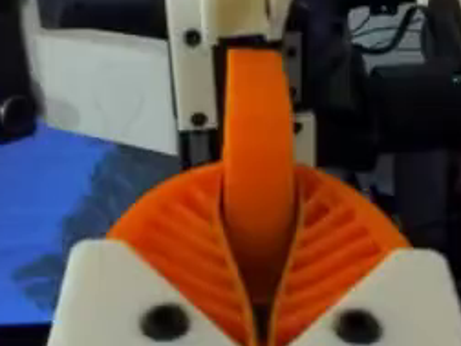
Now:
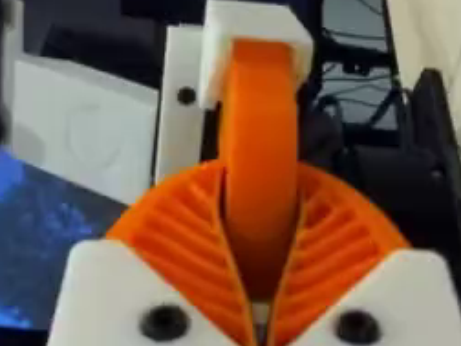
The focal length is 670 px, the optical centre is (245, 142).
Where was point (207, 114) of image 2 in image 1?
[214, 49]
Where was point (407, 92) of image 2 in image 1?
[422, 8]
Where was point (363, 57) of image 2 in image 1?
out of view
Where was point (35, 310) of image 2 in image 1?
hidden
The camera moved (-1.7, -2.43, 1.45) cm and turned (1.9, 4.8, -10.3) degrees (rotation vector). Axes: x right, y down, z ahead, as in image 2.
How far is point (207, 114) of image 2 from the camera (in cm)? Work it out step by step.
Same point in image 1: (214, 49)
Lens distortion: small
Corrected for the turn = (214, 49) rotated by (-1.9, -4.8, 10.3) degrees = (173, 62)
Parallax in y = 62 - 114 = -52 px
Pixels from centre = 62 - 142 = -80 px
Depth = (focal length * move down - pixels from centre * move ahead) / parallax = (670 * (-2.43) - (-80) * 1.45) / (-52) = (-1628.1 - (-116)) / (-52) = -1512.1 / (-52) = 29.1 cm
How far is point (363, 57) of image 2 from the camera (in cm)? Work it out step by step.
Same point in image 1: out of view, so can't triangulate
Depth by eye ≈ 110.6 cm
